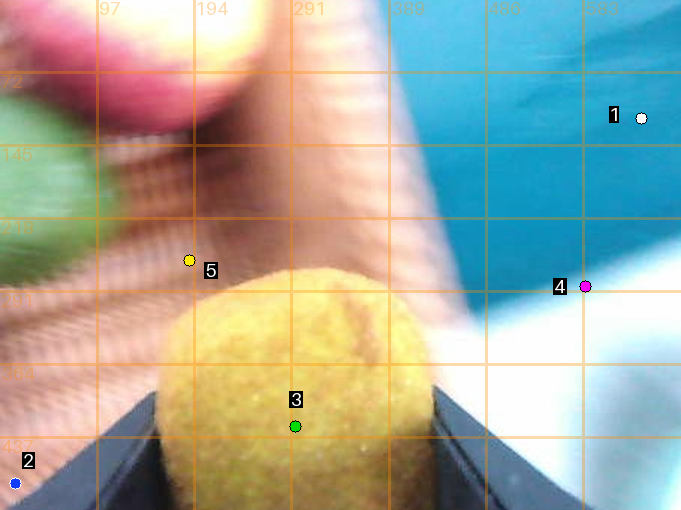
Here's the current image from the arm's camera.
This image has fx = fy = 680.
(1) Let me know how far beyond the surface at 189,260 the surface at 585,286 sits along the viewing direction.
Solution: I'd say 4.5 cm.
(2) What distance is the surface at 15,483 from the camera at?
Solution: 21.4 cm, roughly.
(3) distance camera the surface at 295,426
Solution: The depth is 9.7 cm.
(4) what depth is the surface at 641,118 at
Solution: 29.3 cm.
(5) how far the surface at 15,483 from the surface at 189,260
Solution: Looks like 9.0 cm.
